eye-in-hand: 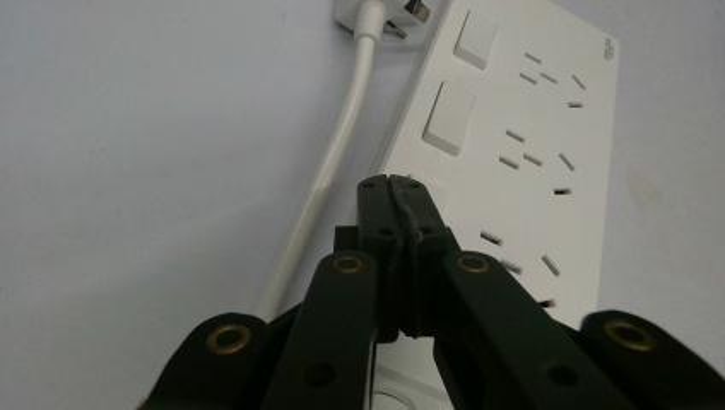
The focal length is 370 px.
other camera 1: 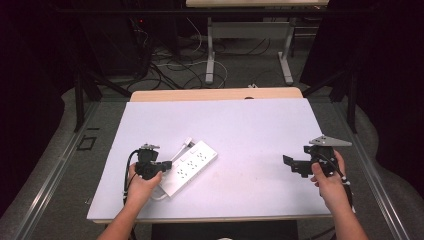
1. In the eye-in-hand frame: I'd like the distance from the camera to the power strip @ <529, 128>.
Somewhere near 14.2 cm.
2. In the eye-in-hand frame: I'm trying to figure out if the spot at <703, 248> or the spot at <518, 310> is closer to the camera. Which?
The spot at <518, 310> is in front.
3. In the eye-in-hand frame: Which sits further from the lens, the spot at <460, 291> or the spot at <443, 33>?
The spot at <443, 33> is more distant.
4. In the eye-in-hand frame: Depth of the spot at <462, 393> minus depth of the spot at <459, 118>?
Approximately -6.6 cm.
